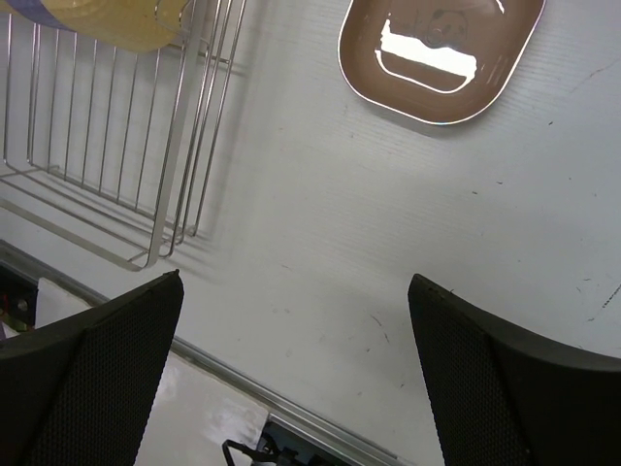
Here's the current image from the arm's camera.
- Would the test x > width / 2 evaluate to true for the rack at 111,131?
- no
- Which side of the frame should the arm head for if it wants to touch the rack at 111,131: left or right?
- left
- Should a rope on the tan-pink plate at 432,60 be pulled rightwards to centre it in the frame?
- no
